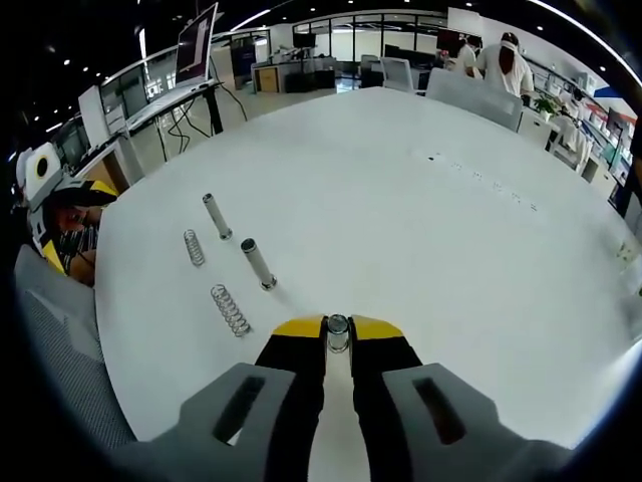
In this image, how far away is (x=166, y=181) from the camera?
14.07 inches

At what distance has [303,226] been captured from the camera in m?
0.246

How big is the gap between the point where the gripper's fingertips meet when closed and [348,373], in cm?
4.3

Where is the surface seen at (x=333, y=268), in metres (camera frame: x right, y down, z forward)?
(0.004, 0.034, 0.203)

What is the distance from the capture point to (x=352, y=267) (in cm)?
20.3

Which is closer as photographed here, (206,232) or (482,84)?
(206,232)

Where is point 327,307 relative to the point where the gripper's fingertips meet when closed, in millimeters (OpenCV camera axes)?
(-5, 2, 48)

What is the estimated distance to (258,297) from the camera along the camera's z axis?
0.181 meters

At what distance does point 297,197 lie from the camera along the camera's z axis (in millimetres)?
288

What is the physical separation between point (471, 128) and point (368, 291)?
67.9 centimetres

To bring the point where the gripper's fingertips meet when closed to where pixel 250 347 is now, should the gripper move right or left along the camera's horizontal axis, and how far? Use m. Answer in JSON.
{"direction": "left", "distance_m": 0.068}

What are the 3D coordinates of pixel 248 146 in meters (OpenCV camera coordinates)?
(-0.181, -0.195, 0.428)

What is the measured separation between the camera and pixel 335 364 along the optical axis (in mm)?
138

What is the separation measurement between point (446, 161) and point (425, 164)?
6.1 centimetres

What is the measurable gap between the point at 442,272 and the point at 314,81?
467.0 cm

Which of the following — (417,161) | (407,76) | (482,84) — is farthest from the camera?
(407,76)

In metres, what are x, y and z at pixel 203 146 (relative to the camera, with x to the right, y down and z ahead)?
(-0.334, -0.231, 0.462)

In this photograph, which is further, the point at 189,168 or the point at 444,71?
the point at 444,71

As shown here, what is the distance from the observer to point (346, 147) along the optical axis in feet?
1.309

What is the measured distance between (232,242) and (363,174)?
0.219 meters

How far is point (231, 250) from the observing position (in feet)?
0.730

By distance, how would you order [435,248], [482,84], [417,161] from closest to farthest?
[435,248] → [417,161] → [482,84]

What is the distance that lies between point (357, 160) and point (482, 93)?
80.8 centimetres

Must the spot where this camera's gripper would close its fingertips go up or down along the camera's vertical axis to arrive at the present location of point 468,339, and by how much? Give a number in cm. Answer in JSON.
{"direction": "down", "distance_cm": 3.1}

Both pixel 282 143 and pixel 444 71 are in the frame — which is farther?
pixel 444 71

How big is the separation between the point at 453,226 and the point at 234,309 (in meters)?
0.265

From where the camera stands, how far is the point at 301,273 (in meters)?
0.199
